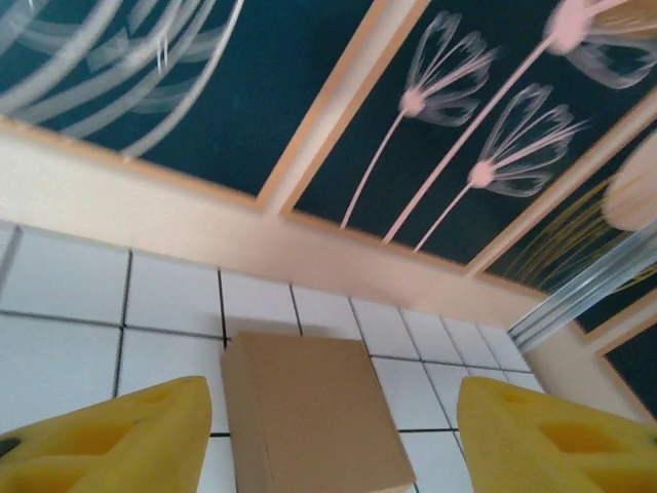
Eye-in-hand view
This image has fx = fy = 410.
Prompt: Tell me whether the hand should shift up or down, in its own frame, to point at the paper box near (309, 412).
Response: down

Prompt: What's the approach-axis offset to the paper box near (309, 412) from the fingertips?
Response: approx. 186 millimetres

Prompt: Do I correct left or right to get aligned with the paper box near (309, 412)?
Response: left

